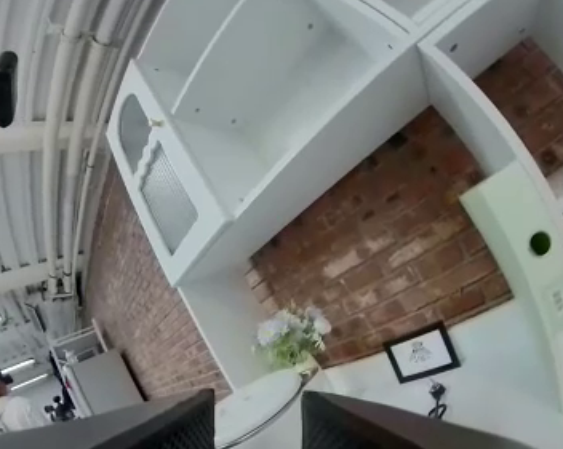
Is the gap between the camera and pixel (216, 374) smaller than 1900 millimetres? yes
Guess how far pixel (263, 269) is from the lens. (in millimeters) 842 millimetres
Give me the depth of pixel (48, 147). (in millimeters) 1135 millimetres
